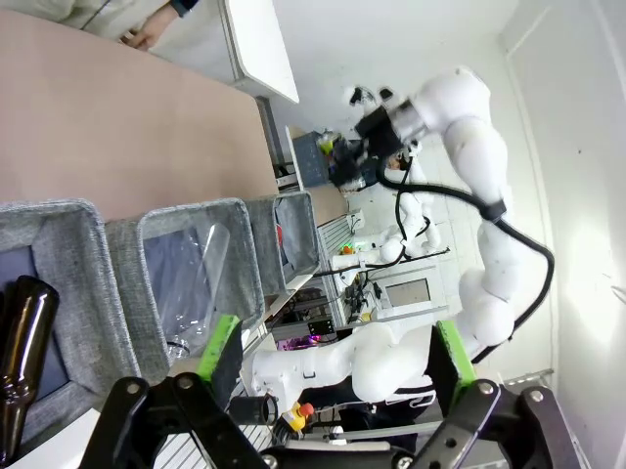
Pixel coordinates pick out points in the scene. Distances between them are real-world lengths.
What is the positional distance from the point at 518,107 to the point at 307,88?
2.286 metres

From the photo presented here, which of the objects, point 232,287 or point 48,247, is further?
point 232,287

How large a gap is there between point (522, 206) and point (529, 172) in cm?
36.9

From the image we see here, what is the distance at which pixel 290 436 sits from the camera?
1.192 meters

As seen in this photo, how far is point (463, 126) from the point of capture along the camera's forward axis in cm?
56.6

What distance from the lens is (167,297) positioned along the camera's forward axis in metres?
0.595

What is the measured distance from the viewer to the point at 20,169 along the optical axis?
13.35 inches

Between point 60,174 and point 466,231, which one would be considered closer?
point 60,174

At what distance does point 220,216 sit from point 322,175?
4.648ft

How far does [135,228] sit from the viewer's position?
398 millimetres

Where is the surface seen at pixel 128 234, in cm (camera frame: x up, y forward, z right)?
(0.9, 39.8, -21.6)

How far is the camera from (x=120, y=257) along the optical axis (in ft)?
1.295

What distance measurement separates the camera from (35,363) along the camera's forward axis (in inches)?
10.12

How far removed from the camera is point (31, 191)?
357mm

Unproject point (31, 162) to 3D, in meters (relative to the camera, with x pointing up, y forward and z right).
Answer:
(0.105, 0.360, -0.359)

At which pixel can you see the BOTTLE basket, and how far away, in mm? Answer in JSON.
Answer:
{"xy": [58, 293], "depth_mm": 305}

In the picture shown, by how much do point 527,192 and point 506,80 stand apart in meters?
1.213

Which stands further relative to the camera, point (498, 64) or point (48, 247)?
point (498, 64)
